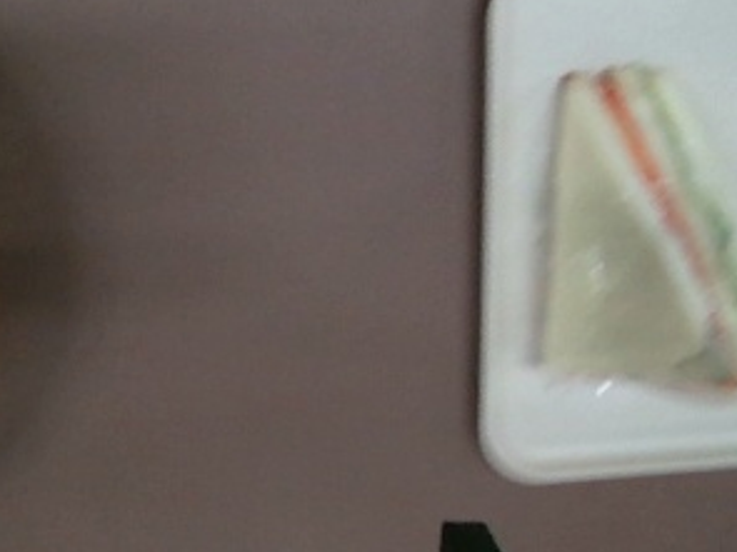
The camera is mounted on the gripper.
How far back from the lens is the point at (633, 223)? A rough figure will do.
From where the picture was taken, the point at (633, 223) is about 0.48 meters away.
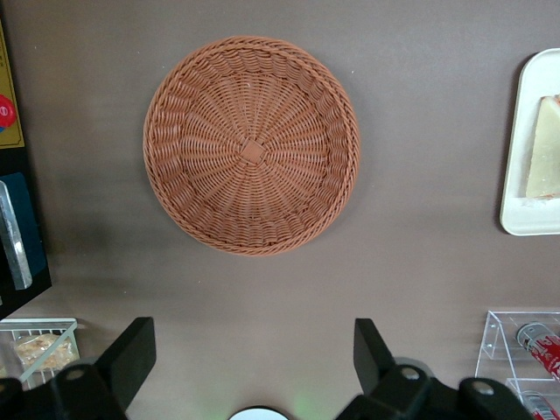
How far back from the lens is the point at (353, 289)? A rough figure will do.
From where the picture was taken, the point at (353, 289) is about 0.57 meters away.
